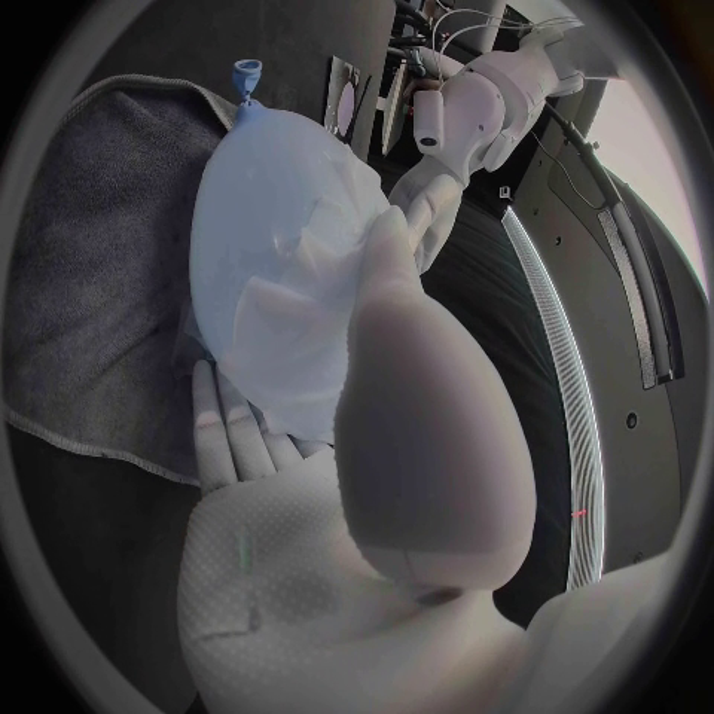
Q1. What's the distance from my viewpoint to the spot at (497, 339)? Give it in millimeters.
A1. 1095

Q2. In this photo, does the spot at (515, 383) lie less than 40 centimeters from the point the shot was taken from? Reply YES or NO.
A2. NO

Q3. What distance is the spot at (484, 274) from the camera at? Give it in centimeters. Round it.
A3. 134

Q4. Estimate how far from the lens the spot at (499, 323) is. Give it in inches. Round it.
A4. 46

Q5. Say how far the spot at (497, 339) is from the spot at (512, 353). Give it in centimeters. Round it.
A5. 15

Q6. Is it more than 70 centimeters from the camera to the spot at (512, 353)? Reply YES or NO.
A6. YES

